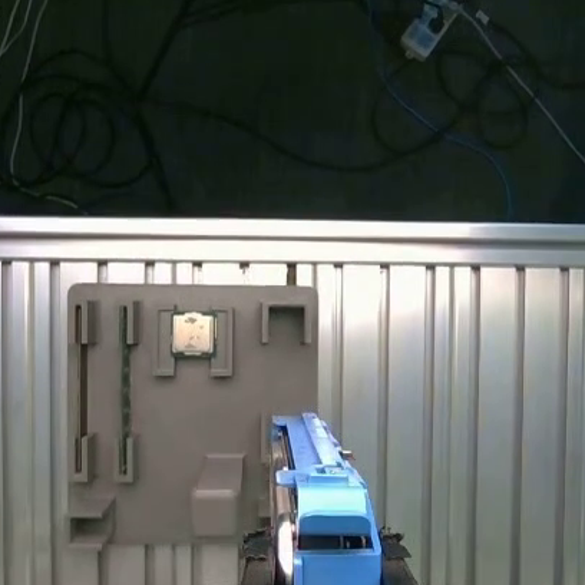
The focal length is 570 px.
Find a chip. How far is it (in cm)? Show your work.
Location: (191, 334)
Endpoints: (193, 311), (193, 356)
Size in pixels = 356 - 311 = 45 px
Actual size ≈ 3.6 cm
Depth = focal length × actual size / size in pixels = 570 × 3.6 / 45 = 45.6 cm
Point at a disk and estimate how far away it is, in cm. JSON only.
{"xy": [324, 545], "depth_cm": 13.8}
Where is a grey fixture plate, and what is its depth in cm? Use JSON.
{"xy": [189, 426], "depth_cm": 47.1}
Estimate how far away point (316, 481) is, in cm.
15.2
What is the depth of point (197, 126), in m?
1.273
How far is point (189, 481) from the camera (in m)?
0.473
